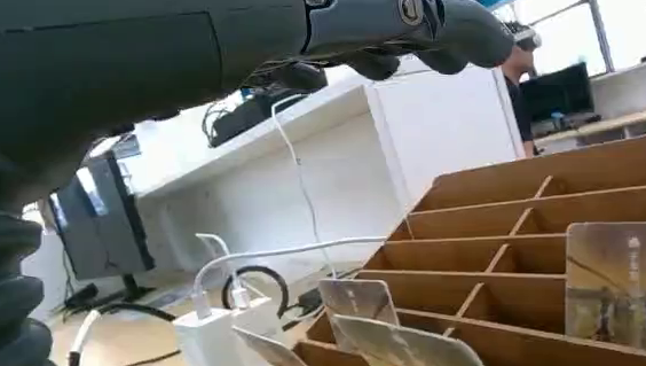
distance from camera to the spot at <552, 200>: 222mm
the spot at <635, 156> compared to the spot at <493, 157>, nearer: the spot at <635, 156>
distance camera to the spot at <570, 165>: 238mm
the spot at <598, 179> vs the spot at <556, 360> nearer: the spot at <556, 360>
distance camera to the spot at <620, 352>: 139mm
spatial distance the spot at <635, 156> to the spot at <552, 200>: 42mm
